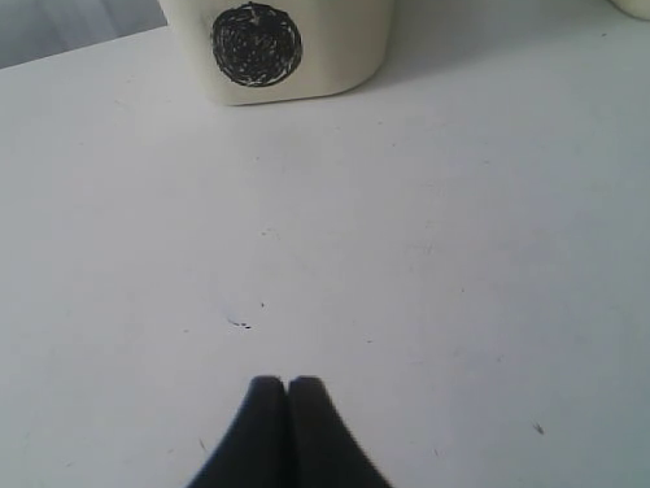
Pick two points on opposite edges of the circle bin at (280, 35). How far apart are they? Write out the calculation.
Real span ≈ 15.5 cm
Edge pixels: (177, 37), (387, 37)
Span in pixels = 387 - 177 = 210 px
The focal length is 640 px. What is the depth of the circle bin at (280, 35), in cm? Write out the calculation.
Distance from the camera = focal length × real span / span in pixels = 640 × 15.5 / 210 = 47.2 cm
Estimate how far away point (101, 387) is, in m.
0.32
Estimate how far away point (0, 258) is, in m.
0.43
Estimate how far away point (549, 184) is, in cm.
35.4
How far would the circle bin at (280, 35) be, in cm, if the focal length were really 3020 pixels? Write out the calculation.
Distance from the camera = focal length × real span / span in pixels = 3020 × 15.5 / 210 = 222.9 cm
